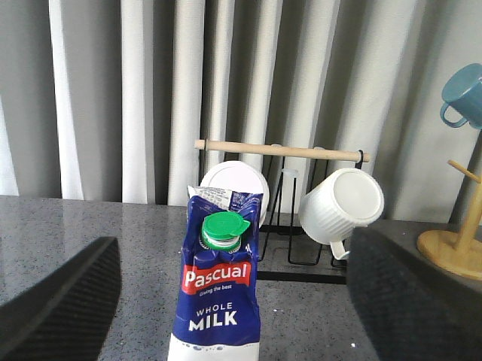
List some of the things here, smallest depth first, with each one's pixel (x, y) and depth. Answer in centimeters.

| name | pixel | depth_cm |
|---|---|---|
| blue milk carton | [217, 317] | 27.0 |
| white mug | [349, 198] | 45.7 |
| blue mug | [462, 92] | 51.8 |
| black dish rack | [287, 253] | 57.3 |
| wooden mug stand | [460, 253] | 60.9 |
| white curtain | [105, 100] | 63.8 |

